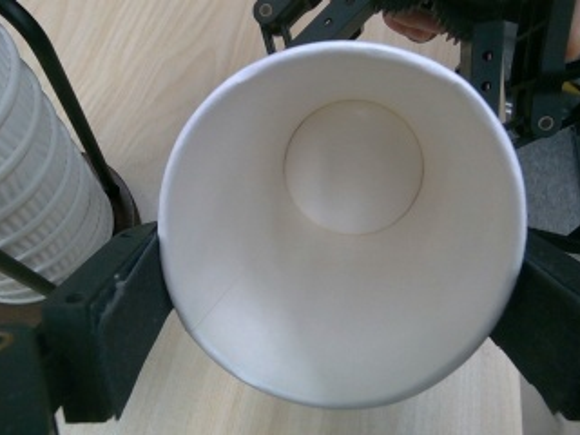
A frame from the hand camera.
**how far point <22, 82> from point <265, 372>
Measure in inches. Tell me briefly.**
It comes to 4.7 inches.

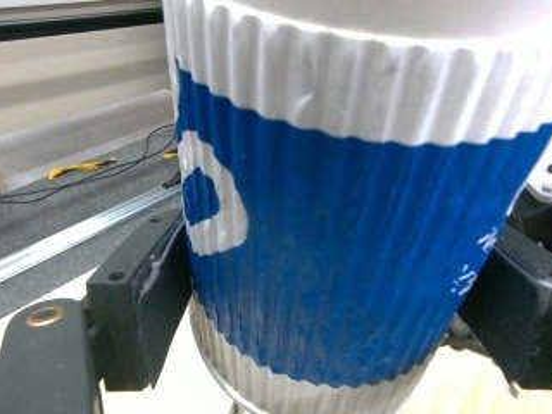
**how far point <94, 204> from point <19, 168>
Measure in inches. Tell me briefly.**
It comes to 16.2 inches.

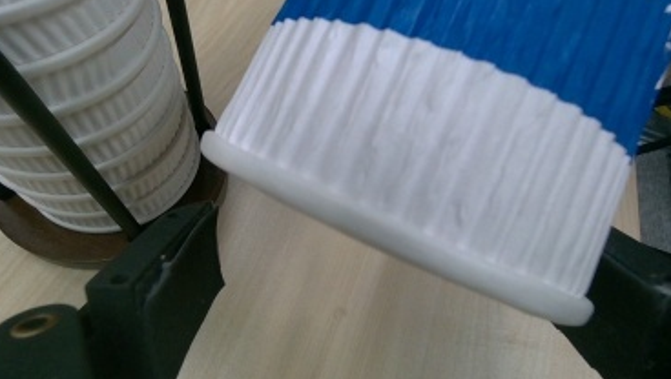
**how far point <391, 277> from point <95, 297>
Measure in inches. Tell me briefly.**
It comes to 5.8 inches.

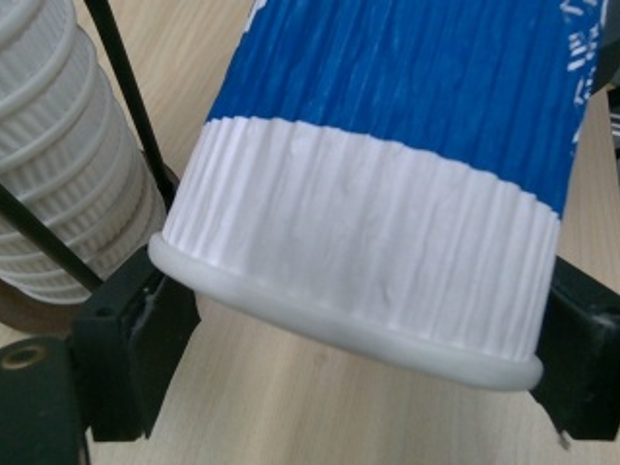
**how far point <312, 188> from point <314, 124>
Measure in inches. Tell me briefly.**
It comes to 0.4 inches.

